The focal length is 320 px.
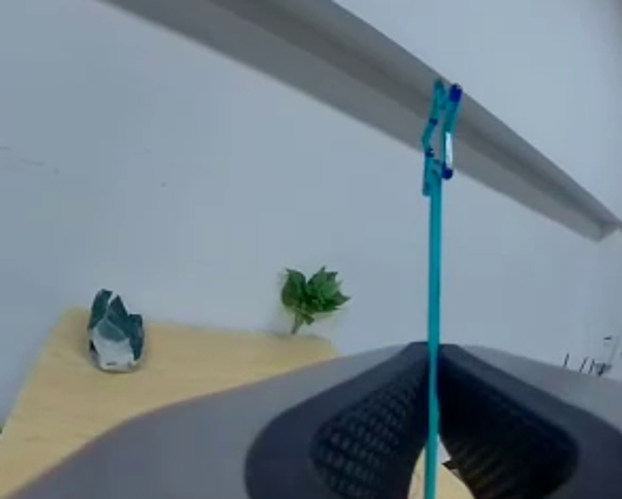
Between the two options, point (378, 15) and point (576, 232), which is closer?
point (378, 15)

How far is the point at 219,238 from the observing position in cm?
78.4

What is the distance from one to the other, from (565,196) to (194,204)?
162.0cm

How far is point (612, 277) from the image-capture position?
1625mm

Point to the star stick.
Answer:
(434, 321)

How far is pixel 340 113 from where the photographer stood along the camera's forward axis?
2.618 ft

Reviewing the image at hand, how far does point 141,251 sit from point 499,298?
127.8cm

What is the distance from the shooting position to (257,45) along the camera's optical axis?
686 millimetres

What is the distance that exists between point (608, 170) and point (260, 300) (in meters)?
1.728

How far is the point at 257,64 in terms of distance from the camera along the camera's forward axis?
27.56 inches

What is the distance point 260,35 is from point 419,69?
0.401 meters

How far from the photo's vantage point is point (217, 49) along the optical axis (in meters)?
0.665

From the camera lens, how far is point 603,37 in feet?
2.994

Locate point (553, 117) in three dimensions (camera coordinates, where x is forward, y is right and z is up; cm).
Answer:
(87.8, 86.7, 47.6)

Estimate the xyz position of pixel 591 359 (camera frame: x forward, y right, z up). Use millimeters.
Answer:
(1742, 1932, -935)

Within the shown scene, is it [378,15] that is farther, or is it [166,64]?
[166,64]

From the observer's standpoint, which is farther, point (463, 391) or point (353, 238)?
point (353, 238)

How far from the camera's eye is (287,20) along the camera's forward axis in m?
0.682
